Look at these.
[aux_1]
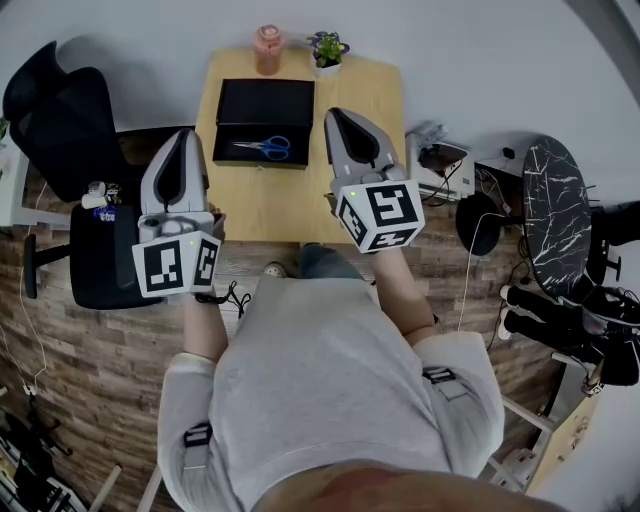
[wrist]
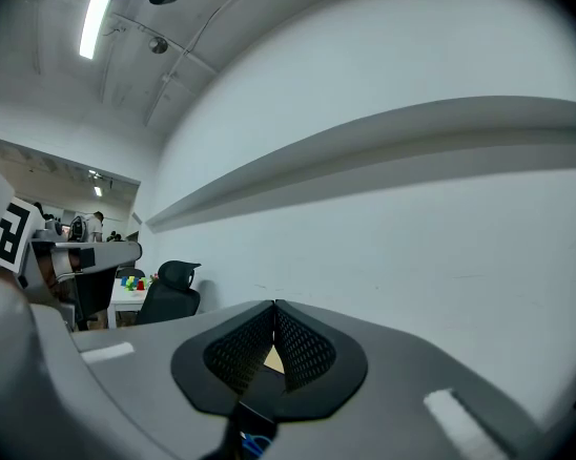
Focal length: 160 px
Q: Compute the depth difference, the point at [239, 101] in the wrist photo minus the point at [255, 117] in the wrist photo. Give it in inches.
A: Roughly 5.0 inches
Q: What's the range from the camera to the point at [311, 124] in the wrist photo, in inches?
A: Roughly 17.0 inches
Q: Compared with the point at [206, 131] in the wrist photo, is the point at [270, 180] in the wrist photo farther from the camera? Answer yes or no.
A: No
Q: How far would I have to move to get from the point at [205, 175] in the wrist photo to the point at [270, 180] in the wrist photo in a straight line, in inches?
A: Roughly 14.7 inches
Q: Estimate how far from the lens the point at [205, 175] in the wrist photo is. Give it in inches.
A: Roughly 29.9 inches
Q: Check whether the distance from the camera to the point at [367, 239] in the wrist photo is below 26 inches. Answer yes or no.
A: Yes
